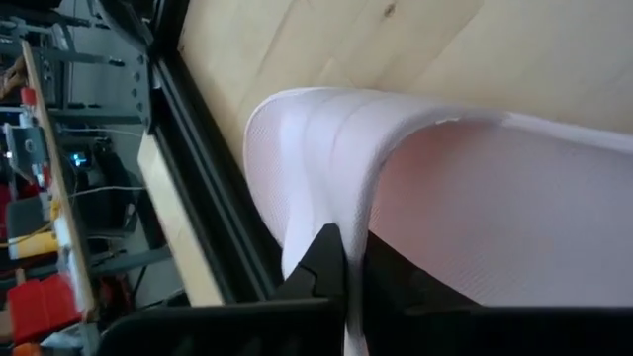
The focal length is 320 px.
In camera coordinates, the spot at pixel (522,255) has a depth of 11.3 cm.
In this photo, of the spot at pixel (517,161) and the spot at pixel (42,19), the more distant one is the spot at pixel (42,19).
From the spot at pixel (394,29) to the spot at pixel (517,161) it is 7.3 cm.
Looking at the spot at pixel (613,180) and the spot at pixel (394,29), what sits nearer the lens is the spot at pixel (613,180).
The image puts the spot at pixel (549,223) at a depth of 10.7 cm.
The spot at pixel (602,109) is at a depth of 9.3 cm.
